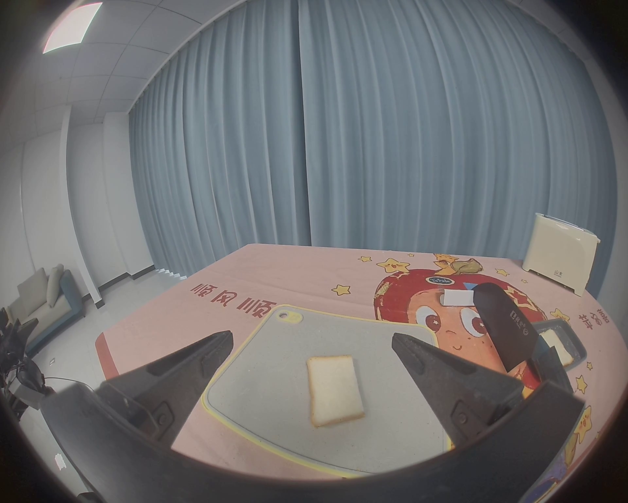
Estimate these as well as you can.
What's the camera depth reading for the board at column 262, row 387? [cm]
15

From this vantage point, how far off is the bread at column 334, row 389? [cm]
15

I'd like the distance from the camera to point column 333, row 217. [cm]
102

Which is nearer in depth, point column 368, row 186 or point column 399, row 345?
point column 399, row 345

How distant is the bread at column 334, row 389 from the board at column 262, row 387? [cm]
8

what depth is point column 277, row 199 at
[cm]
109

